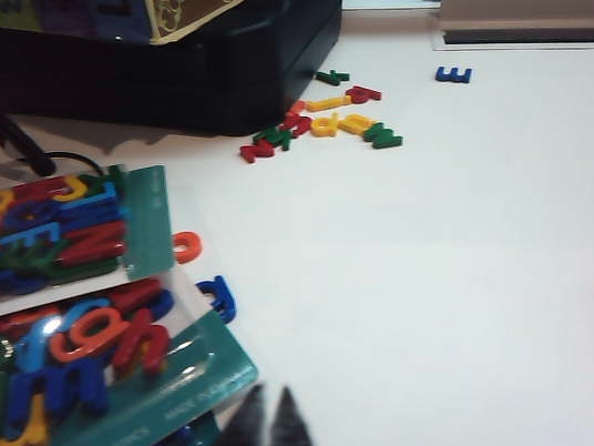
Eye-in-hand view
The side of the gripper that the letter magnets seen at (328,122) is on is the right.
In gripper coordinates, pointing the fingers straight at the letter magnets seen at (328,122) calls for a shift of 1.3 centimeters right and 6.7 centimeters down.
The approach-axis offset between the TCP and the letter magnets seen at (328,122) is 34.8 centimeters.
